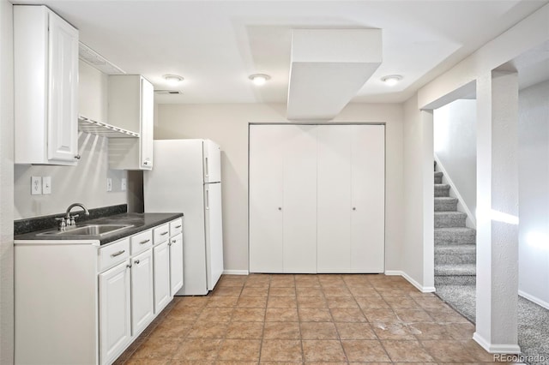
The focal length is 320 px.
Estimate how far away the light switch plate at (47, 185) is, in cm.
234.0
